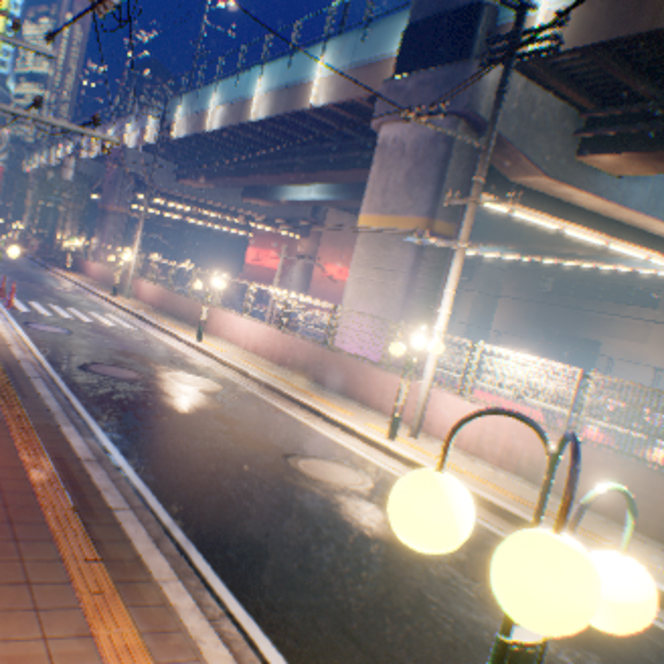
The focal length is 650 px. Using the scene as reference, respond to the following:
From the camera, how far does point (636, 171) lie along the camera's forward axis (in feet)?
66.8

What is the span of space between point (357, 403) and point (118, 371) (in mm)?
5999

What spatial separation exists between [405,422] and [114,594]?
1100 centimetres

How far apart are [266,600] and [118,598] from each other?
158 centimetres

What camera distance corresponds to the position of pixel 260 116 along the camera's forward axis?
28.7 meters

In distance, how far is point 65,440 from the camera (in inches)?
315

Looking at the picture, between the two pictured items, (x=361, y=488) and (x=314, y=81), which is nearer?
(x=361, y=488)

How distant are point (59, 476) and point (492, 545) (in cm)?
582

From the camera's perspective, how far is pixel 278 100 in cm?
2758

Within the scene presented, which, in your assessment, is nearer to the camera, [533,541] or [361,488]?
[533,541]

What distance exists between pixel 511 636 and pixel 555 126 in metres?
19.1

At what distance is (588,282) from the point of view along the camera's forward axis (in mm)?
64538

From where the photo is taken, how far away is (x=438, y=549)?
223cm

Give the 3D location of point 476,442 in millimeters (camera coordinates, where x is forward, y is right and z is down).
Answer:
(13703, 2735, 2210)

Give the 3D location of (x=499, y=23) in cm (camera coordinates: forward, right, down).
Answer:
(1828, 422, -820)

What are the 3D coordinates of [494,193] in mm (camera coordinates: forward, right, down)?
(20596, 4634, -4150)

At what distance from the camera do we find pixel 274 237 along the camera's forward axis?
59.3 meters

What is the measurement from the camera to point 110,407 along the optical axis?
1094 cm

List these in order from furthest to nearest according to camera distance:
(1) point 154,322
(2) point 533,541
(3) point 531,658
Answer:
(1) point 154,322, (3) point 531,658, (2) point 533,541

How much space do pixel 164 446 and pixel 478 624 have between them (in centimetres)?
502

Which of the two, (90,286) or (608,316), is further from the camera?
(608,316)

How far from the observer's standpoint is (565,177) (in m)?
20.0

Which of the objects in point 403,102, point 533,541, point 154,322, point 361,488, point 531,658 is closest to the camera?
point 533,541
